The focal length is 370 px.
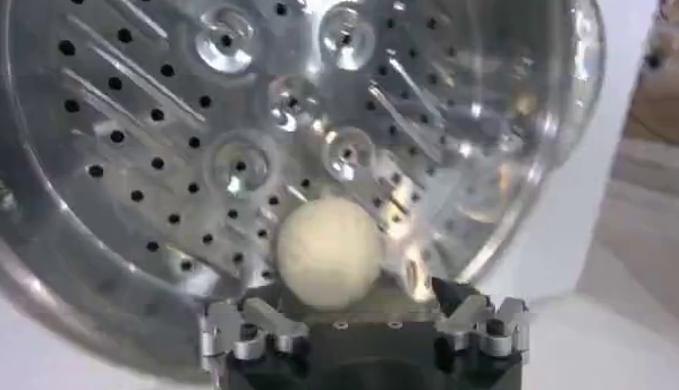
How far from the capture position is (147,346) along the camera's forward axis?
17.5 cm

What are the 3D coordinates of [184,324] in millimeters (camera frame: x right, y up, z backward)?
(-88, -74, -209)

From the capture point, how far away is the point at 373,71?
0.247 metres

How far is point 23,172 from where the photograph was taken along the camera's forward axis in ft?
0.577

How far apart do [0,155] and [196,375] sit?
0.443 ft

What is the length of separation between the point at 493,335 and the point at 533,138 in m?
0.147

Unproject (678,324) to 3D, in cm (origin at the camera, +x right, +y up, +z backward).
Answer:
(52.1, -19.9, -55.6)

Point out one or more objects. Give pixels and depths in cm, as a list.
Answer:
- baozi [327,253]: 22.6 cm

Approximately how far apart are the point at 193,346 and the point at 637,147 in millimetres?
1289

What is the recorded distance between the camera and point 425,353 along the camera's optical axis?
11.9cm

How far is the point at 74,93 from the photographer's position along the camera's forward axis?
0.188m

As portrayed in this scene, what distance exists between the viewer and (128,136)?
205 mm

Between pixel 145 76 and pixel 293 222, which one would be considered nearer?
pixel 145 76

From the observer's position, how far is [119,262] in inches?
8.34

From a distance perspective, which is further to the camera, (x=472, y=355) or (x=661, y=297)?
(x=661, y=297)

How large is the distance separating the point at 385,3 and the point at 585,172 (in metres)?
0.506

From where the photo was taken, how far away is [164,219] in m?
0.224

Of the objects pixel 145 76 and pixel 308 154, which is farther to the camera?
pixel 308 154
